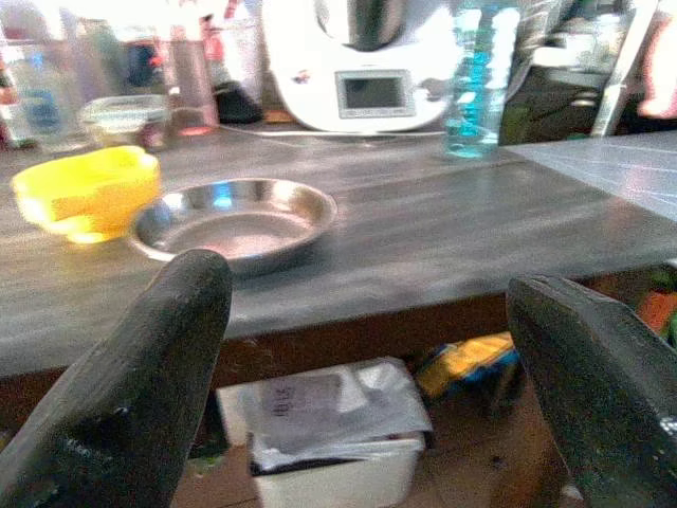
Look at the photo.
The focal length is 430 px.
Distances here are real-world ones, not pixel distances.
(1) Between the spot at pixel (10,266) and the spot at pixel (472,182), what's the distance?
Solution: 46.1 cm
(2) Please tell me the depth of the spot at pixel (313,284) as seen from the camera.
Solution: 31.9 cm
(3) distance from camera to the spot at pixel (603,452)?
Solution: 6.8 cm
(4) Looking at this photo, what's the depth of the spot at pixel (145,216)?
Solution: 34.1 cm
(5) What's the depth of the spot at pixel (10,266) in this frame?
Solution: 34.7 cm
(6) Check the photo: how much farther is the spot at pixel (532,72) than the spot at pixel (509,305)?
Solution: 73.6 cm
(7) Guess how far the spot at pixel (472,182) is from the lens.
Solution: 50.0 cm
(8) For the log: distance between the spot at pixel (313,284) and the spot at pixel (532,72)?
Solution: 75.4 cm
